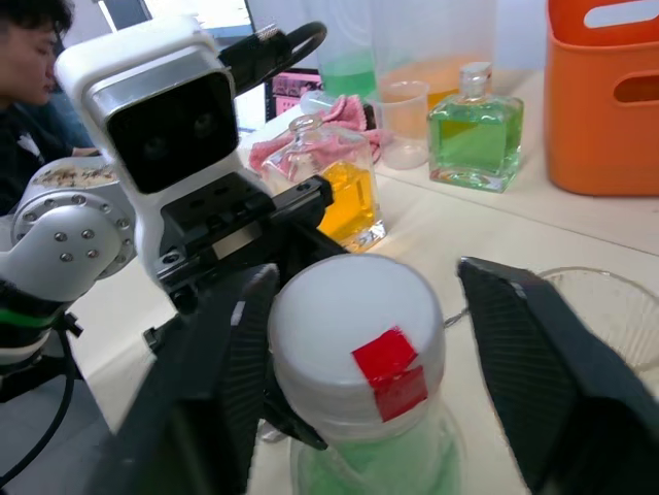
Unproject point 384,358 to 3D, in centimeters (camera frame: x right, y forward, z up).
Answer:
(1.1, 8.1, -2.3)

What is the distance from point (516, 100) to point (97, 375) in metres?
0.484

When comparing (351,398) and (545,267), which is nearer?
(351,398)

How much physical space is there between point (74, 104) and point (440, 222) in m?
0.363

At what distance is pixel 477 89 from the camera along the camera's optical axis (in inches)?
16.23

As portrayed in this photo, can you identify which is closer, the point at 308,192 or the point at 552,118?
the point at 308,192

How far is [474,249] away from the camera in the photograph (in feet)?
1.249

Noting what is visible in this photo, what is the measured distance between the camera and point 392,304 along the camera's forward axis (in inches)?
3.58

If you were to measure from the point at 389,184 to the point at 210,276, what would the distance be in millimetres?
387

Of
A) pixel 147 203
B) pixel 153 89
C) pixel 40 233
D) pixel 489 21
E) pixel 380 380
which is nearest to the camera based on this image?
pixel 380 380

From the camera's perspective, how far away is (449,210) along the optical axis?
436 mm

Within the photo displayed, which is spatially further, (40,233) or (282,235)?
(40,233)

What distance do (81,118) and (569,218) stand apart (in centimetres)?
40.6

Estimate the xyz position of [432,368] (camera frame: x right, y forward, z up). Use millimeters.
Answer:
(22, 86, -26)

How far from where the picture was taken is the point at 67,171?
0.724 feet

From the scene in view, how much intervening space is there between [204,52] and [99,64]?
0.029m

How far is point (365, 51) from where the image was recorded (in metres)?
0.581

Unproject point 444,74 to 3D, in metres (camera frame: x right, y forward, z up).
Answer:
(0.149, 0.522, 0.221)

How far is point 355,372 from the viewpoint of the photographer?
80 millimetres

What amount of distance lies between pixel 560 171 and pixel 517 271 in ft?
1.248

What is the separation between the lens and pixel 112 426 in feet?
1.001

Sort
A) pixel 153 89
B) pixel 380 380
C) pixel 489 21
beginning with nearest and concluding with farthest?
pixel 380 380 → pixel 153 89 → pixel 489 21

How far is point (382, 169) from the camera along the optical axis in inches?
20.85
